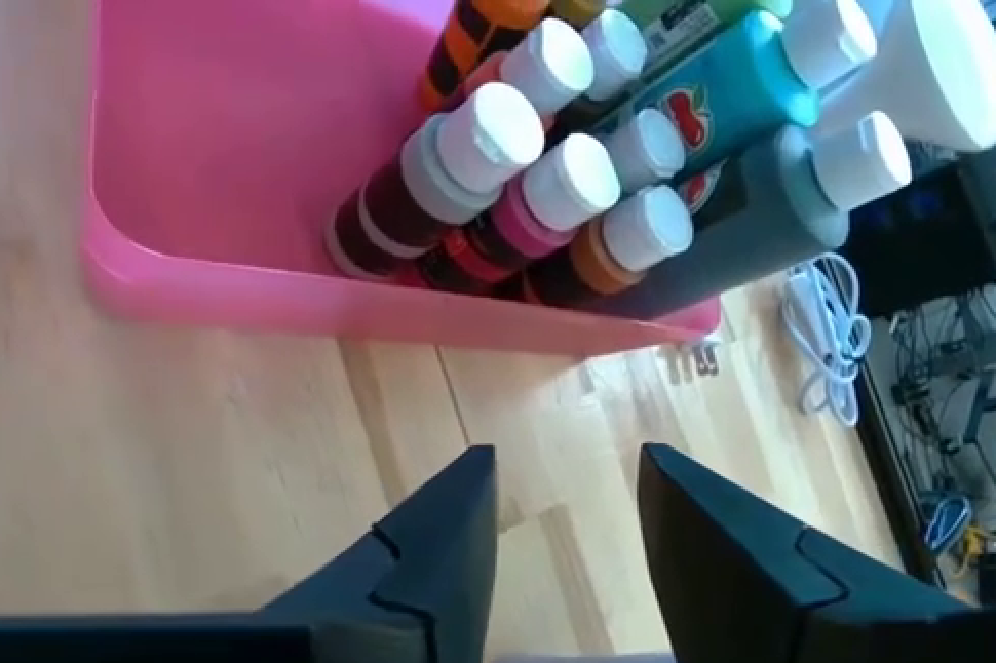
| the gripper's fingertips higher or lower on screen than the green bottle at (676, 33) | lower |
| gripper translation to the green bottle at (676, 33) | right by 2.1 inches / up by 3.5 inches / forward by 8.3 inches |
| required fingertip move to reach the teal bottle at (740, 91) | right by 2.8 inches / up by 2.5 inches / forward by 6.8 inches |
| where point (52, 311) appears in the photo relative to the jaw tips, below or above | above |
